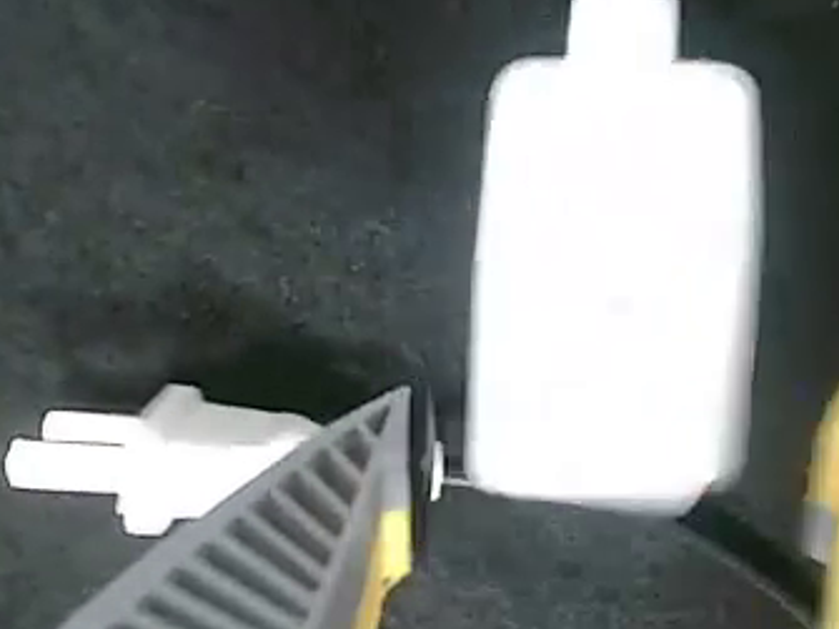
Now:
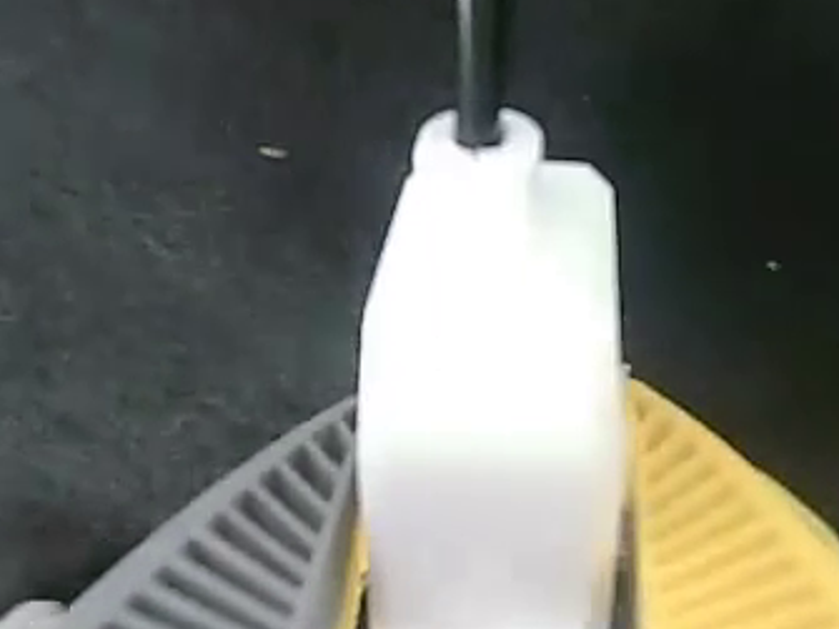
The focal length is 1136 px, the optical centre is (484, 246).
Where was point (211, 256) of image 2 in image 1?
[426, 82]
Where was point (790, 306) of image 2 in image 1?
out of view
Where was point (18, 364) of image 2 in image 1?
[210, 159]
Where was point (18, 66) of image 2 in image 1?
out of view
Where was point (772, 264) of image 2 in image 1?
out of view
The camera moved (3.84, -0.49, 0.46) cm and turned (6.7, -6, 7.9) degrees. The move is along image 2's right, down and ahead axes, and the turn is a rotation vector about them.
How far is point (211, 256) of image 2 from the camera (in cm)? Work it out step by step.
Same point in image 1: (426, 82)
Lens distortion: small
With the camera's turn undone = (426, 82) rotated by (-6.7, 6, -7.9) degrees = (532, 217)
Parallax in x = 532 - 211 = 321 px
Pixels from centre = 532 - 484 = 48 px
Depth = (focal length · move right - pixels from centre · move ahead) / parallax = (1136 · 3.84 - 48 · 0.46) / 321 = (4362.24 - 22.08) / 321 = 4340.16 / 321 = 13.5 cm
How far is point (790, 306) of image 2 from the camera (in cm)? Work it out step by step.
Same point in image 1: out of view, so can't triangulate
Depth ≈ 13.2 cm
